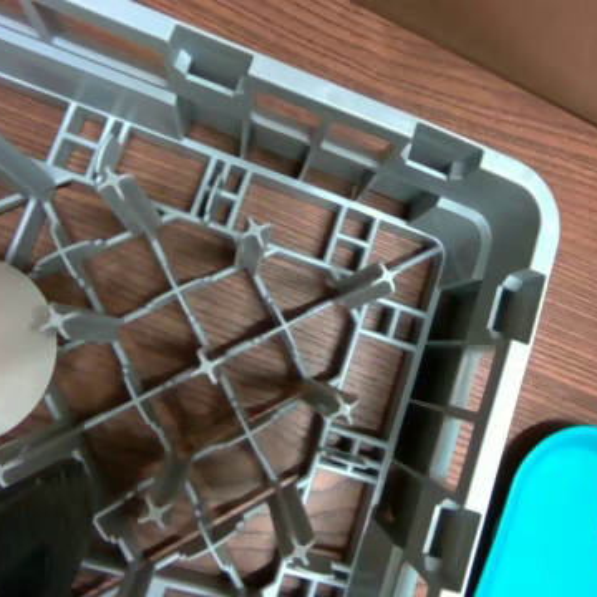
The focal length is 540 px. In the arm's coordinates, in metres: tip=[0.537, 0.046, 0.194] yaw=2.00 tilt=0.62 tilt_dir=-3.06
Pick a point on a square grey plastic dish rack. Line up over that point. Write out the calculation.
Square grey plastic dish rack: at (480, 223)
Where the gripper would land: (264, 407)
Error right in the picture ~ 0.094 m
Error up in the picture ~ 0.089 m
Picture right, in the arm's axes = (cos(yaw), sin(yaw)) = (cos(2.00), sin(2.00)) = (-0.416, 0.909)
Picture up, in the arm's axes = (-sin(yaw), cos(yaw)) = (-0.909, -0.416)
Move = error right * picture right + error up * picture up = 0.094 * (-0.416, 0.909) + 0.089 * (-0.909, -0.416) = (-0.120, 0.048) m
Goal = tip + move = (0.537, 0.046) + (-0.120, 0.048) = (0.417, 0.094) m
Length of the move = sqrt((-0.120)**2 + 0.048**2) = 0.129 m
Already lined up (within 0.02 m)? 0.129 >= 0.02, so no
